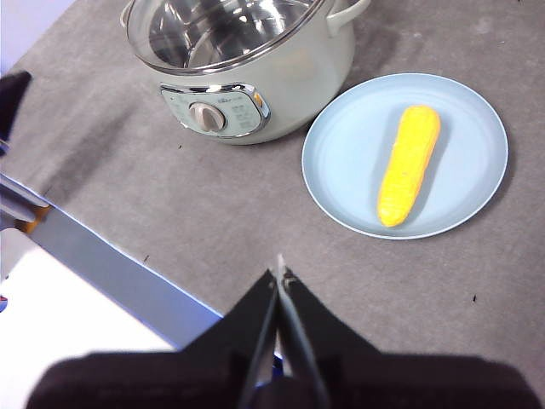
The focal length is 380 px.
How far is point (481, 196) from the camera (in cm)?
35.8
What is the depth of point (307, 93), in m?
0.412
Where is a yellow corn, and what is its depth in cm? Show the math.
Location: (419, 129)
Opposite edges: (391, 226), (425, 106)
Apparent size = √((425 − 391)² + (226 − 106)²) = 125 px
Physical size ≈ 12.8 cm
Depth = focal length × physical size / apparent size = 380 × 12.8 / 125 = 38.9 cm
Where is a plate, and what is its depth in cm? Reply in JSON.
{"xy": [351, 136], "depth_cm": 44.1}
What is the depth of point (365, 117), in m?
0.445
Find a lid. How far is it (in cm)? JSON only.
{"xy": [182, 37], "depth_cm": 48.5}
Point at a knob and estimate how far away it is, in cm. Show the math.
Location: (207, 115)
Opposite edges: (197, 102), (218, 130)
Apparent size = √((218 − 197)² + (130 − 102)²) = 35 px
Physical size ≈ 3.7 cm
Depth = focal length × physical size / apparent size = 380 × 3.7 / 35 = 40.2 cm
